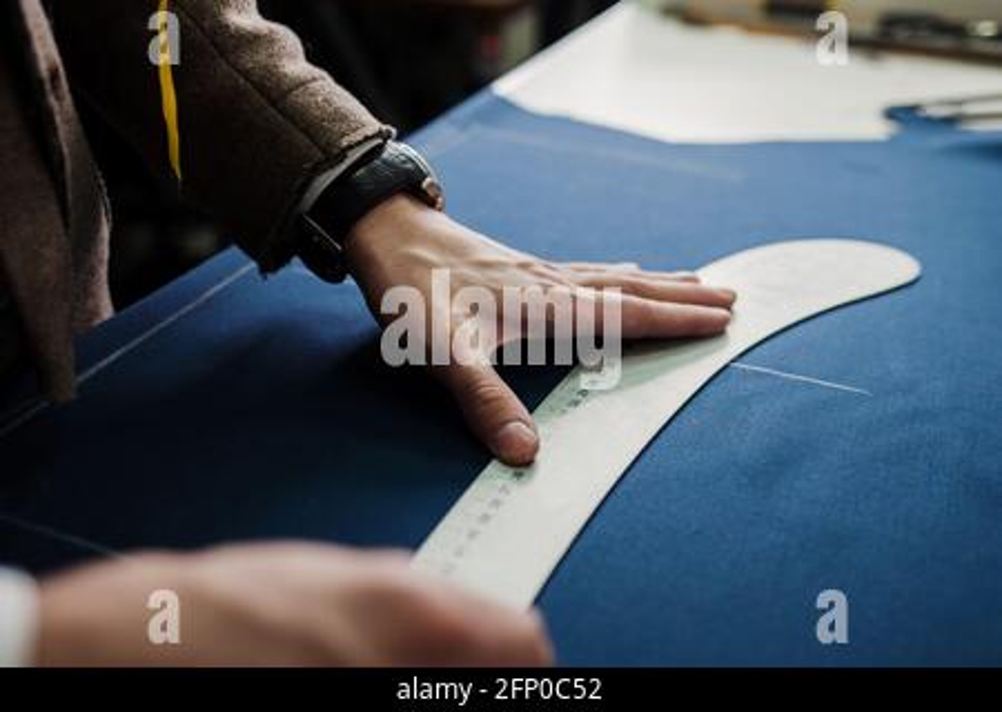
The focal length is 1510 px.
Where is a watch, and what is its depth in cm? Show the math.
Pixel: (361, 201)
Endpoints: (299, 256), (419, 154)
Span in pixels = sqrt((419 - 299)^2 + (256 - 154)^2) = 157 px
True span ≈ 7.0 cm
Distance from the camera = focal length * true span / span in pixels = 1510 * 7.0 / 157 = 67.3 cm
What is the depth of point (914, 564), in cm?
57.4
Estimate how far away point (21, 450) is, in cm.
60.9
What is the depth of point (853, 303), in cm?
73.7
